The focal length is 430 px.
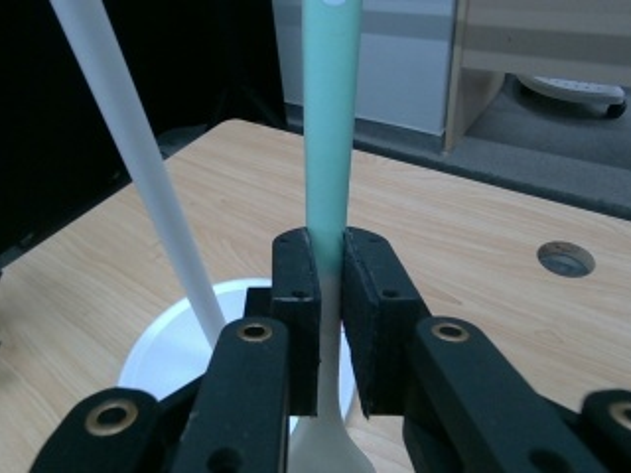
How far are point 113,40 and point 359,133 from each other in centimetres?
175.1

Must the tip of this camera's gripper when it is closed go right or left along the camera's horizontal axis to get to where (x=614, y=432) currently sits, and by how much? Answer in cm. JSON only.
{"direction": "right", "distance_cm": 3.4}

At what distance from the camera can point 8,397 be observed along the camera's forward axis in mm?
380

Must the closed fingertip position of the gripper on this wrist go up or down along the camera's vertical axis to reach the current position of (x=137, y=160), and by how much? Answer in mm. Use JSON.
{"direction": "up", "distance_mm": 44}

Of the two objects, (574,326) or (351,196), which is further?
(351,196)

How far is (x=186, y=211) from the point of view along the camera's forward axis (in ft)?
1.848

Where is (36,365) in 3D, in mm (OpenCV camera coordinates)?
(-275, 127, 403)

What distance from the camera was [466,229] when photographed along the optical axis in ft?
1.586

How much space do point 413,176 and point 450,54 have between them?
3.534ft

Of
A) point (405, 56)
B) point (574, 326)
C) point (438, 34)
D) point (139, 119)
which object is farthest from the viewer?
point (405, 56)

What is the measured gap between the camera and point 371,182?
1.859 feet

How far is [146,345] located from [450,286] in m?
0.297

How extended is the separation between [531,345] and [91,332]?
1.366 ft

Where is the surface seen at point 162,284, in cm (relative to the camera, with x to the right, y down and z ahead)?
(-17.0, 5.4, 46.7)

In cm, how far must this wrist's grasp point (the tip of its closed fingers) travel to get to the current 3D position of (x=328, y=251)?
1.0

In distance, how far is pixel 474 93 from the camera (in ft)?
5.582

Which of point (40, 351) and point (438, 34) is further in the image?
point (438, 34)

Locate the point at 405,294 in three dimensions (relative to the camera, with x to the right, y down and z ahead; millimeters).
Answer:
(16, 10, 78)

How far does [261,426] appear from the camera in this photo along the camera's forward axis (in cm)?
5.1

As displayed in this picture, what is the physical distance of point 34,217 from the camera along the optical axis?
4.843ft

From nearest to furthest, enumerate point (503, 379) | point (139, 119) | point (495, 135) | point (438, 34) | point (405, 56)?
1. point (503, 379)
2. point (139, 119)
3. point (438, 34)
4. point (405, 56)
5. point (495, 135)

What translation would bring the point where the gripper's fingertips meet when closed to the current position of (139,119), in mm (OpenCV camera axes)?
(-85, -62, 85)

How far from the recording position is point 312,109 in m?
0.083

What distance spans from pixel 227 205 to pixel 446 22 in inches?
46.38

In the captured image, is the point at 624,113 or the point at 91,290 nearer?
the point at 91,290

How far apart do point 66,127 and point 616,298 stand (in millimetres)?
1640

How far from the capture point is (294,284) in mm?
80
